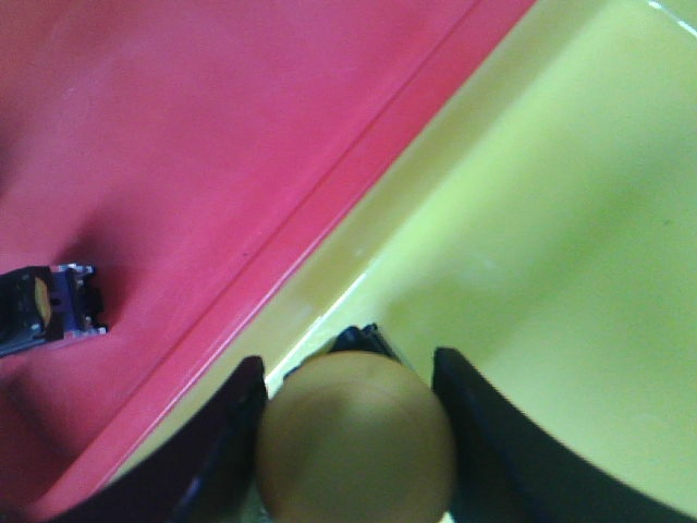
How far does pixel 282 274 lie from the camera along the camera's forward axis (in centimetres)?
18.2

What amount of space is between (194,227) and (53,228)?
0.069 m

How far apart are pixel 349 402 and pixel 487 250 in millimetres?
118

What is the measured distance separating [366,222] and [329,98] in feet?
0.173

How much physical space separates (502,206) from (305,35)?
0.341 ft

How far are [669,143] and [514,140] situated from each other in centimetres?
5.0

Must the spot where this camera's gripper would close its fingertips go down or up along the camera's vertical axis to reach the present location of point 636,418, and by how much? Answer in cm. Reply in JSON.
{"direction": "down", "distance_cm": 2.5}

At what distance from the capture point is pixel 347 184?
0.178 meters

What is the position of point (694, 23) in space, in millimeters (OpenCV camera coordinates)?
(119, -77, 184)

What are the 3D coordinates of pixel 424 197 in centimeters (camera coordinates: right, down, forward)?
(3.0, -1.9, 20.1)

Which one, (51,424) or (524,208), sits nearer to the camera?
(524,208)

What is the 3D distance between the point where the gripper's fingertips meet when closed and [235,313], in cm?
8.0

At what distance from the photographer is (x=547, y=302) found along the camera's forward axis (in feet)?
0.625

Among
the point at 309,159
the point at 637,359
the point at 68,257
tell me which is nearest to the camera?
the point at 637,359

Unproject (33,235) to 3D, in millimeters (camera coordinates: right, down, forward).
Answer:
(-139, -6, 242)

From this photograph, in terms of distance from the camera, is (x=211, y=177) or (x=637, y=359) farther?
(x=211, y=177)

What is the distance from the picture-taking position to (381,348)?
6.80 inches

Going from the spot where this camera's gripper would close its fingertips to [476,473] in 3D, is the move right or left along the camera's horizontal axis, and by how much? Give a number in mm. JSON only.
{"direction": "right", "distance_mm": 17}

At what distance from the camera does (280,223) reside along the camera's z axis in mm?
211

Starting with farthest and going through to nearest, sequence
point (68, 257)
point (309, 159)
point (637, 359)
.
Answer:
point (68, 257) > point (309, 159) > point (637, 359)

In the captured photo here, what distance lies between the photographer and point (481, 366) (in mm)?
194

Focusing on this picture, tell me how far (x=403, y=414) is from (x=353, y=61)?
15.7cm

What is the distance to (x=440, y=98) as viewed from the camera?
17.1 centimetres

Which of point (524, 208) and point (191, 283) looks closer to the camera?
point (524, 208)

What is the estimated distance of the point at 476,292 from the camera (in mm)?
196

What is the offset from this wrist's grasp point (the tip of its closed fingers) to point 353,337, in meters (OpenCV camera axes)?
(0.000, -0.003, 0.058)

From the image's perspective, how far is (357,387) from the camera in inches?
3.69
